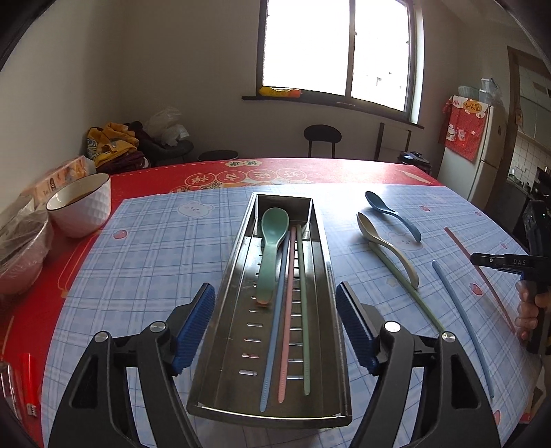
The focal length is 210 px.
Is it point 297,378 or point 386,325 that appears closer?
point 386,325

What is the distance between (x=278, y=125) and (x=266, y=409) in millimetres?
1346

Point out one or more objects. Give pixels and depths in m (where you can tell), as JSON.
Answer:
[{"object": "green spoon", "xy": [272, 241], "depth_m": 0.246}, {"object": "blue spoon", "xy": [393, 214], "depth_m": 0.335}, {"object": "long steel tray", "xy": [311, 248]}, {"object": "beige spoon", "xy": [368, 228], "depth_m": 0.299}, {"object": "blue chopstick", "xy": [466, 319]}, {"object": "green chopstick", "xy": [406, 285], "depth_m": 0.214}]

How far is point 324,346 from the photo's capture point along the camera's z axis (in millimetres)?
150

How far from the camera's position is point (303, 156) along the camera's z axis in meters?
1.358

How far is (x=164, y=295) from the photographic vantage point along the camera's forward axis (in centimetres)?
19.7

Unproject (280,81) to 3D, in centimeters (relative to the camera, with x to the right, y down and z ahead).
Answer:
(4.6, -98.8, 117.0)

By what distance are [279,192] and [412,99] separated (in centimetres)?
190.8

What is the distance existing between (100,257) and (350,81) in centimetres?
173.8

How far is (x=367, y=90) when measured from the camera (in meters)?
1.306

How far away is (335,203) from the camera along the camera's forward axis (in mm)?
387

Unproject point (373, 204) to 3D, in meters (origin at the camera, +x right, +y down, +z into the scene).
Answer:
(0.188, -0.048, 0.369)

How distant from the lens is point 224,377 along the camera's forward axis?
0.440 feet

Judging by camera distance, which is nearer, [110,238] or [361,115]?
[110,238]

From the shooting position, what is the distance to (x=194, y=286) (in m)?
0.211

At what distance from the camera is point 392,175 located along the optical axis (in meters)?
0.583

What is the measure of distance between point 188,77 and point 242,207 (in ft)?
3.614

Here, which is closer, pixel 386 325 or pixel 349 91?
pixel 386 325
